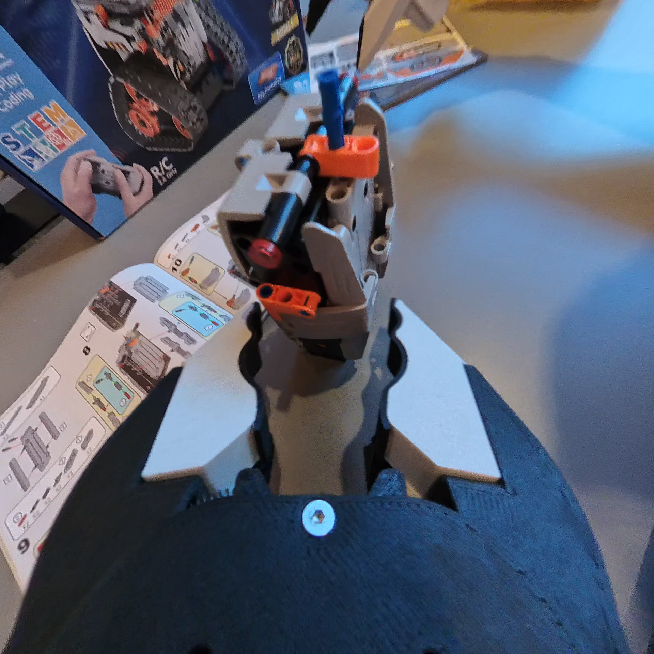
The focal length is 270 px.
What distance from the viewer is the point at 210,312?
190mm

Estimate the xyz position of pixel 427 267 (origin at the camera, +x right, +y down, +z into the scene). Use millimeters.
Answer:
(68, -40, 185)

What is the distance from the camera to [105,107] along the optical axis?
216 millimetres

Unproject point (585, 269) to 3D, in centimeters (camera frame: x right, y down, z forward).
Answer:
(15.5, -3.5, 16.5)

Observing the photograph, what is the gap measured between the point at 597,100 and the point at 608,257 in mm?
162

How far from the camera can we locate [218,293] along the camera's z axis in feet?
0.659

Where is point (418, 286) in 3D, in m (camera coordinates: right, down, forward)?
(0.060, -0.026, 0.180)

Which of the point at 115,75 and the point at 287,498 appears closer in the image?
the point at 287,498

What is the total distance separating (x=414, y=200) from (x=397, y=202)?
0.013 metres

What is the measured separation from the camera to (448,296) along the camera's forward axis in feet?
0.569

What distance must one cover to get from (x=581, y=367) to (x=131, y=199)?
1.212 ft

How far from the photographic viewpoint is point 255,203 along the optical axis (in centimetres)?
7.2

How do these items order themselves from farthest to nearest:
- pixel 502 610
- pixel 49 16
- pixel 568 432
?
pixel 49 16, pixel 568 432, pixel 502 610

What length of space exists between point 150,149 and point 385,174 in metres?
0.258

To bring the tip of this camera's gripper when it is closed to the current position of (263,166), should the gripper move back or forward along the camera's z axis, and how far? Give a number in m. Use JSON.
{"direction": "back", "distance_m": 0.074}

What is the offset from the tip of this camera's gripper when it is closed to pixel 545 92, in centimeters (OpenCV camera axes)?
(19.1, -19.0, 8.7)

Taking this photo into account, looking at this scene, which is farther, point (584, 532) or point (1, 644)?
point (1, 644)

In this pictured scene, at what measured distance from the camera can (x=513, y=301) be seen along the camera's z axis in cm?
16.4

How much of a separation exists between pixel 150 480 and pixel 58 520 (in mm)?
16

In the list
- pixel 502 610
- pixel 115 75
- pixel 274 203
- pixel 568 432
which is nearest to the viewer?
pixel 502 610

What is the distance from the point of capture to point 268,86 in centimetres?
31.1

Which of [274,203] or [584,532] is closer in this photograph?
[584,532]

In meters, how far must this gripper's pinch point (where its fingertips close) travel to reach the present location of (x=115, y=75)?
0.248

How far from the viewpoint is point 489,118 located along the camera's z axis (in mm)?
239

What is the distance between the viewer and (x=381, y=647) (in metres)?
0.037

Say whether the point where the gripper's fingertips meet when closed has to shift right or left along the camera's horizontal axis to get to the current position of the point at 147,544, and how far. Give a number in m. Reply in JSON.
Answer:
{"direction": "left", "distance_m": 0.030}

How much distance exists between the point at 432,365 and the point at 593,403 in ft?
0.357
